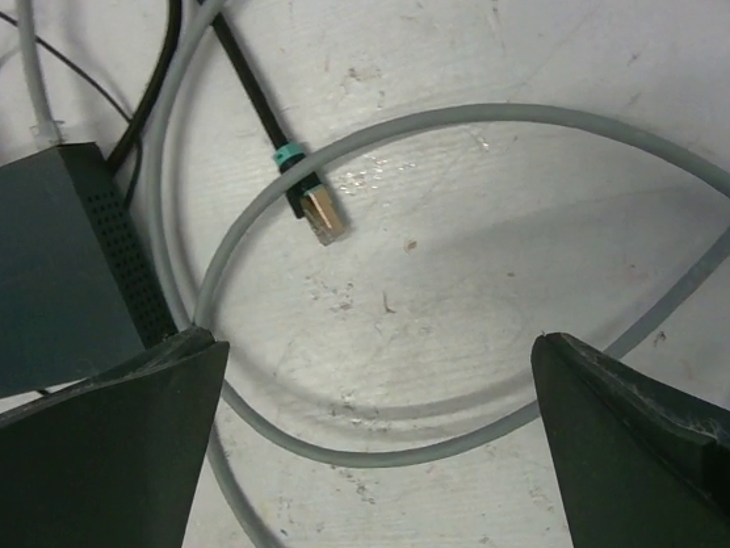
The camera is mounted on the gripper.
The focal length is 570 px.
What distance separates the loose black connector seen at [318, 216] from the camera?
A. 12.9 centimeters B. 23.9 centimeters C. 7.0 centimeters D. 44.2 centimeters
B.
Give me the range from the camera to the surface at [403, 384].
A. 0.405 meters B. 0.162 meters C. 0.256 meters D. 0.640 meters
C.
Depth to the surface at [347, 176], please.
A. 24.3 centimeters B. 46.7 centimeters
A.
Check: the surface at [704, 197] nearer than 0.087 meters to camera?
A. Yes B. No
B.
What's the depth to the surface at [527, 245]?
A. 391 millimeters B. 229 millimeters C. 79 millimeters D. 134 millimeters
B.
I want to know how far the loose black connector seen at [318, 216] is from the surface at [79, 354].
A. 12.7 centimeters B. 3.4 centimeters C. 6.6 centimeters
A.
